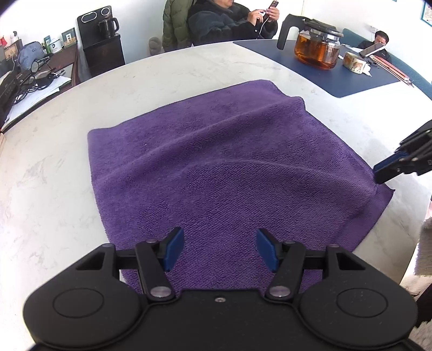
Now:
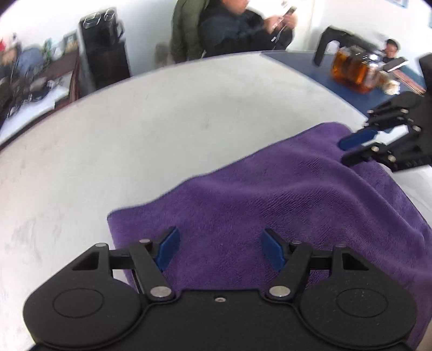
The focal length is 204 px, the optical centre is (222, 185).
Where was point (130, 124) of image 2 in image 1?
[119, 96]
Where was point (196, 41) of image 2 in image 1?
[185, 35]
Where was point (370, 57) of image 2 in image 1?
[327, 37]
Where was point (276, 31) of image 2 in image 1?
[260, 23]
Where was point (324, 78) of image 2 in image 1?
[288, 59]
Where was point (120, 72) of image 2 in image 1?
[116, 65]
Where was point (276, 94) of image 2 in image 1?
[234, 70]
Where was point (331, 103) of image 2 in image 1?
[283, 75]
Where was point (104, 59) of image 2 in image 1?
[101, 53]
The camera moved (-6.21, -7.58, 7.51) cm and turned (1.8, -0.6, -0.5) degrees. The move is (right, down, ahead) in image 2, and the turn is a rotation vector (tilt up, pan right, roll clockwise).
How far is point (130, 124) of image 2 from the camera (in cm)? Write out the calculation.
In image 1: (119, 96)
Lens distortion: too large to triangulate
Depth by eye ≈ 26.0 cm
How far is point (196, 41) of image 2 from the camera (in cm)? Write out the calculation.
In image 1: (185, 35)
Lens distortion: too large to triangulate
Depth by eye ≈ 94.6 cm
